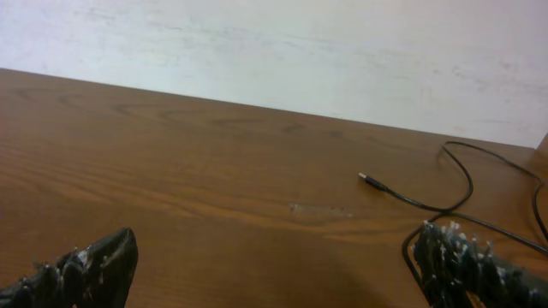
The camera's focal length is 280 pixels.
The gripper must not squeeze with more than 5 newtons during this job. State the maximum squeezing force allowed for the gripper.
The gripper may squeeze with at most 5 newtons.
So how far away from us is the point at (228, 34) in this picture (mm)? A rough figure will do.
545 millimetres
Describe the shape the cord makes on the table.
Loose, winding curves
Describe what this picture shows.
A black cable lies on the right side of a brown wood-grain table against a pale wall, with two dark gripper fingers at the bottom edge.
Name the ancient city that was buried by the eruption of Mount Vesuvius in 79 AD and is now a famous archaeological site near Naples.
The city was Pompeii.
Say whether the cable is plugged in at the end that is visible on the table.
Not plugged in
